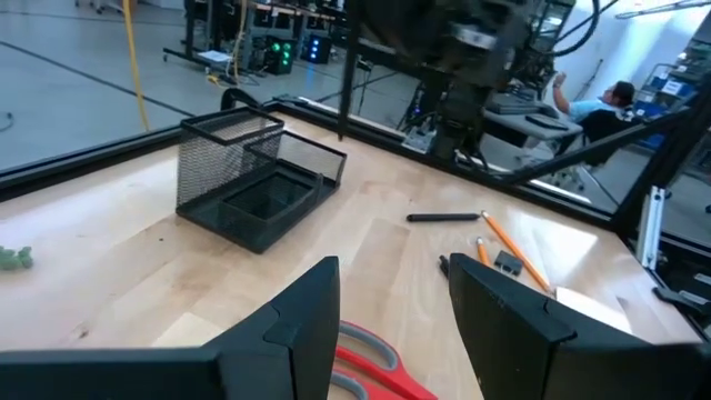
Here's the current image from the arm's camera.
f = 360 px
Q: left/right distance from the fingertips to the organizer at pixel (258, 173)
(a) 121 millimetres right (b) 121 millimetres left
A: b
Q: Along the approach vector, what's the offset from the TCP to the organizer at pixel (258, 173)?
(a) 401 millimetres (b) 286 millimetres
A: b
